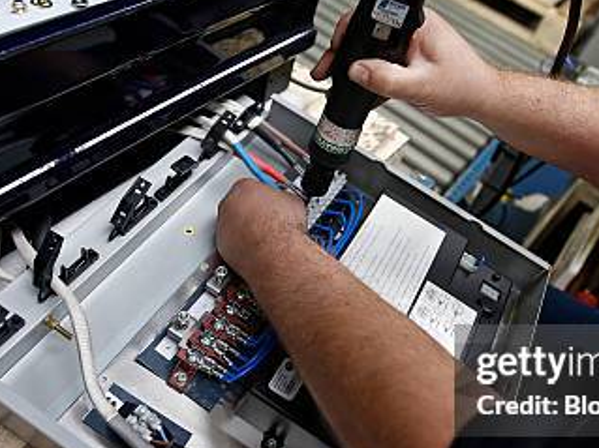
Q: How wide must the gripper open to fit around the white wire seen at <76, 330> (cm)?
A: 1.1
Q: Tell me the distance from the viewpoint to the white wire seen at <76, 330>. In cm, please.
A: 47.7
